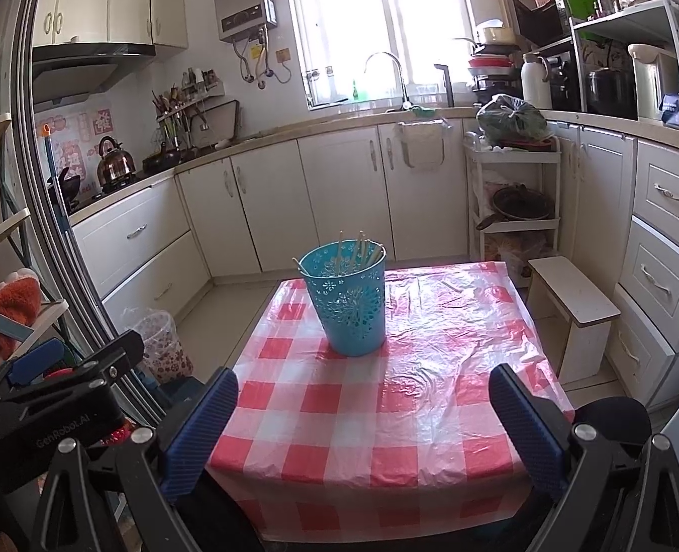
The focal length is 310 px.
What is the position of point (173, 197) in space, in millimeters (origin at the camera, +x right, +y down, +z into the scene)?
(-919, -429, 1488)

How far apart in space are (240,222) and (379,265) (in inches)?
51.56

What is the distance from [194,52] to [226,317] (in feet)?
5.972

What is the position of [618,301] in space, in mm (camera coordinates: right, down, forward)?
(816, 71, 629)

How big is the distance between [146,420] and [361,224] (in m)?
1.210

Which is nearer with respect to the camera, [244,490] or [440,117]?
[244,490]

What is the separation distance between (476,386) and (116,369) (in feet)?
1.358

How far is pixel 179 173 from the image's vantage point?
4.884 ft

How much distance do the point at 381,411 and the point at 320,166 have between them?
1.199 m

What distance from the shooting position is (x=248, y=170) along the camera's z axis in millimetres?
1424

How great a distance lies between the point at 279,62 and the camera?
157.5 cm

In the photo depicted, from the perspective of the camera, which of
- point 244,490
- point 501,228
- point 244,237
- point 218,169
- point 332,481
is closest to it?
point 332,481

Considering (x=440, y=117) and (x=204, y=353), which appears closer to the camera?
(x=440, y=117)

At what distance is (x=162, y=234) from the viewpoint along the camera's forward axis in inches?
55.82

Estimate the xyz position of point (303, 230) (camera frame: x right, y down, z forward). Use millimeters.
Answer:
(-183, -230, 1538)

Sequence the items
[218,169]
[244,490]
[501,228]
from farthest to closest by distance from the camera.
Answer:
[218,169] > [501,228] > [244,490]

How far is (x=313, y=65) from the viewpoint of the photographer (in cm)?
160.3

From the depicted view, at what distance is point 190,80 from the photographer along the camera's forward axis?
5.231 ft

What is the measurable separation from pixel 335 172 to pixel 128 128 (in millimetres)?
1579

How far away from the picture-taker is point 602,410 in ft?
0.794

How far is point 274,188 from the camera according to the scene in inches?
57.09

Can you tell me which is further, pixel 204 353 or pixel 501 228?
pixel 204 353

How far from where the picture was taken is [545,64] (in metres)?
0.873
